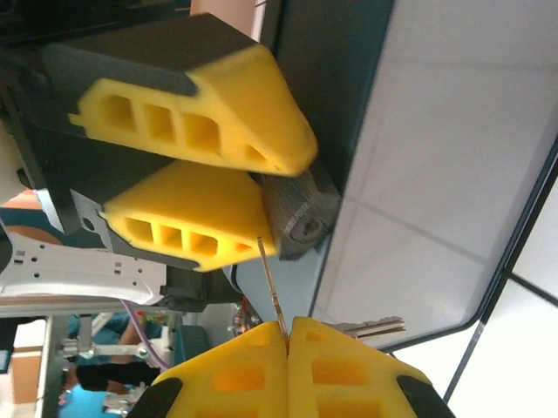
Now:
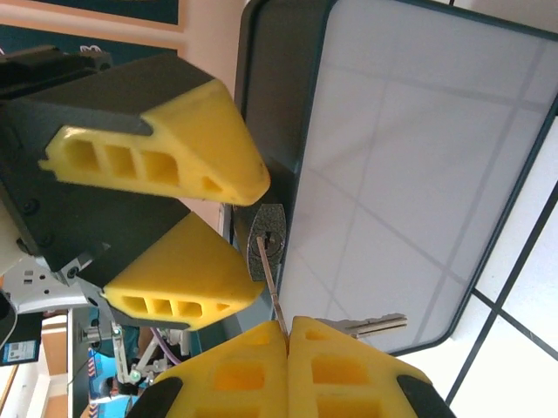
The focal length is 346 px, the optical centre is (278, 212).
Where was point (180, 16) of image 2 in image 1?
hidden
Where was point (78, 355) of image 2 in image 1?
[52, 370]
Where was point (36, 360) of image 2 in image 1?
[5, 372]
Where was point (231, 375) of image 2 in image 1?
on the gripper
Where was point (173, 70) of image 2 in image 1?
moved
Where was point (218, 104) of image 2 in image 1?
moved
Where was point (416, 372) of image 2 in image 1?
on the gripper
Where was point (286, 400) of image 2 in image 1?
on the gripper
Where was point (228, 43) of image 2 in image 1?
hidden
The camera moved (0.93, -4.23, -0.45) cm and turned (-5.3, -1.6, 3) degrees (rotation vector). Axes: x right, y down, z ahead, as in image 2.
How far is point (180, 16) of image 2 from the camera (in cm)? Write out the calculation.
In image 1: hidden, so can't triangulate
Depth by eye ≈ 63.9 cm
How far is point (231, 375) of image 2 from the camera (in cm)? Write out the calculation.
In image 1: it moves with the camera, so can't triangulate
Depth by eye ≈ 7.1 cm
